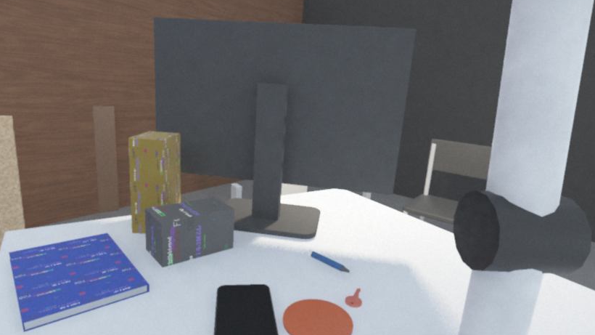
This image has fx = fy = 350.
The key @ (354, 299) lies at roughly four hundred seventy-four millimetres from the camera.
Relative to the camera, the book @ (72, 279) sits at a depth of four hundred fifty-one millimetres.
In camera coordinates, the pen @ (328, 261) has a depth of five hundred sixty-four millimetres.
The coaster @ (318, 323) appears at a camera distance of four hundred nineteen millimetres.
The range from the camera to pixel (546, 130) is two hundred sixty-three millimetres.
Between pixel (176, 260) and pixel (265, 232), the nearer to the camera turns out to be pixel (176, 260).
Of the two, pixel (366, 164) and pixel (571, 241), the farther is pixel (366, 164).
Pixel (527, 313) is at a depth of two hundred eighty-eight millimetres.
